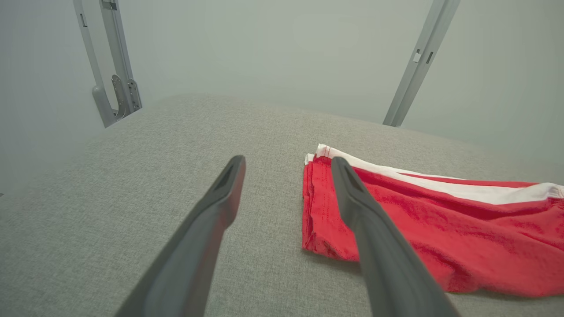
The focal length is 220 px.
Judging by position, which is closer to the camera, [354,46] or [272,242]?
[272,242]

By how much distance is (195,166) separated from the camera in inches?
10.69

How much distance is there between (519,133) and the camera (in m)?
0.721

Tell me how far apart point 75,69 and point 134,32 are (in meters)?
0.229

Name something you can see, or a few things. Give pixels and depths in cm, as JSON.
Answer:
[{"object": "grey cushion", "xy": [131, 175], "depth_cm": 24.9}]

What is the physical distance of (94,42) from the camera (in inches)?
26.31

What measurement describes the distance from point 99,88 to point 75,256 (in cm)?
77.1

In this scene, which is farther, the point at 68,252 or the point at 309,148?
the point at 309,148

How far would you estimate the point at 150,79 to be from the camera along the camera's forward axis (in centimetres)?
81.7

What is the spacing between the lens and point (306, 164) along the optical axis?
291 mm

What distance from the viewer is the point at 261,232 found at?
209 mm

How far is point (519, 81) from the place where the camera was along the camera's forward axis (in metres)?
0.636

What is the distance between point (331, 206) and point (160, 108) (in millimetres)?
366

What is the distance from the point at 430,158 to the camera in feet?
1.156

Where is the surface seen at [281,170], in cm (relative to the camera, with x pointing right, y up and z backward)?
(0.0, -2.5, -28.1)

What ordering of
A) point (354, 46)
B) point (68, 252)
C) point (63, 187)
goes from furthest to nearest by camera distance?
1. point (354, 46)
2. point (63, 187)
3. point (68, 252)

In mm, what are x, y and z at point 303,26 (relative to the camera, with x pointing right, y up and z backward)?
(68, 383, -649)

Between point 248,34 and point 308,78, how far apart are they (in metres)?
0.239
